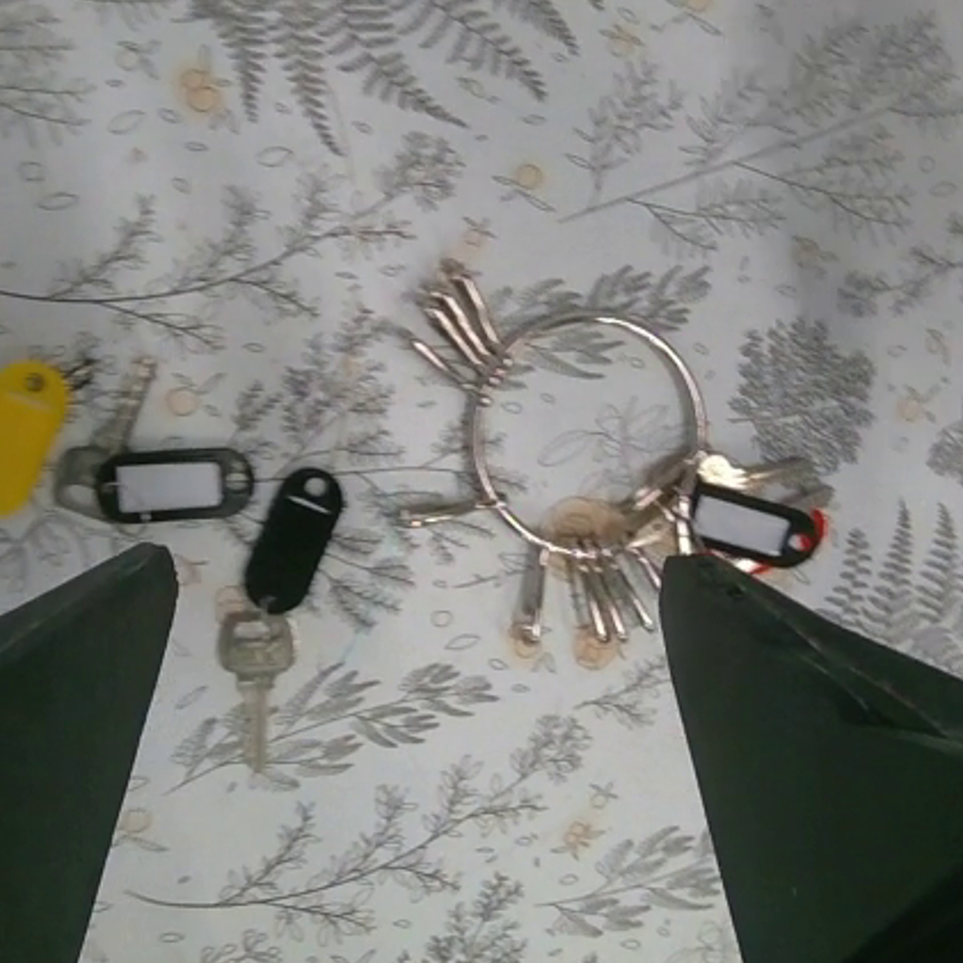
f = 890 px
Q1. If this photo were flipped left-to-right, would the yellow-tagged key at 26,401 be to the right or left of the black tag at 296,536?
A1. right

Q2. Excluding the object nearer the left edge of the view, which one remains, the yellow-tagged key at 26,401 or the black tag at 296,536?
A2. the black tag

